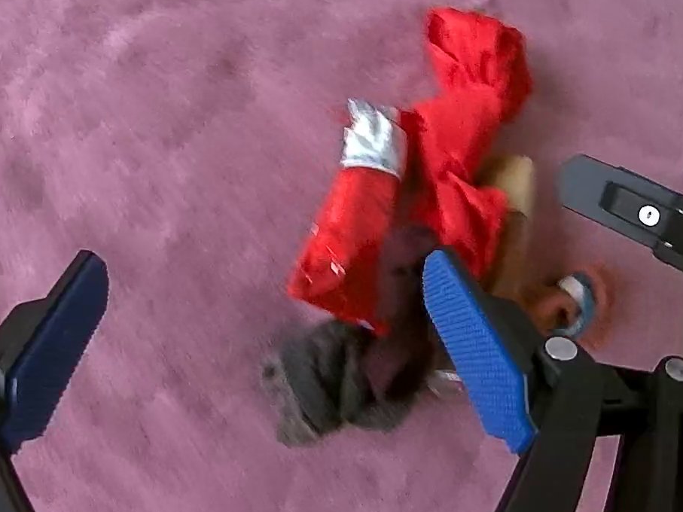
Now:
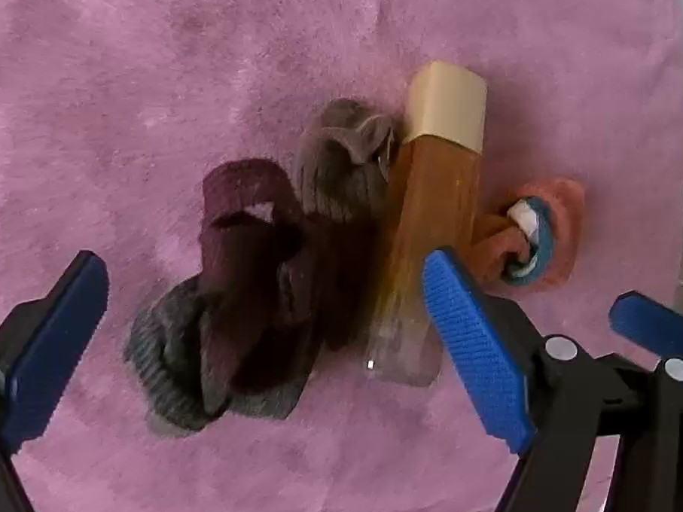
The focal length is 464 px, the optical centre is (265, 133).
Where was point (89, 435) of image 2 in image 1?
[200, 449]
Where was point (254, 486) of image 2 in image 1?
[331, 508]
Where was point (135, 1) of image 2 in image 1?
[304, 93]
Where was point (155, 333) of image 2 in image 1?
[311, 350]
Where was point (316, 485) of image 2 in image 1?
out of view
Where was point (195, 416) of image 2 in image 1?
[329, 420]
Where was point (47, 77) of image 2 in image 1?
[228, 143]
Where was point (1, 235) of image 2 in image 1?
[168, 265]
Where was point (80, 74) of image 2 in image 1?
[257, 145]
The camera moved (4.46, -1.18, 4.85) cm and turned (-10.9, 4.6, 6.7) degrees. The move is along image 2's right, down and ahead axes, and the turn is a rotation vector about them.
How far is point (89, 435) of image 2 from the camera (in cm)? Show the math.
Match in image 1: (200, 449)
Lens distortion: too large to triangulate
Estimated depth ≈ 15.5 cm
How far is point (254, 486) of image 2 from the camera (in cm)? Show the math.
Match in image 1: (331, 508)
Lens distortion: too large to triangulate
Estimated depth ≈ 17.4 cm
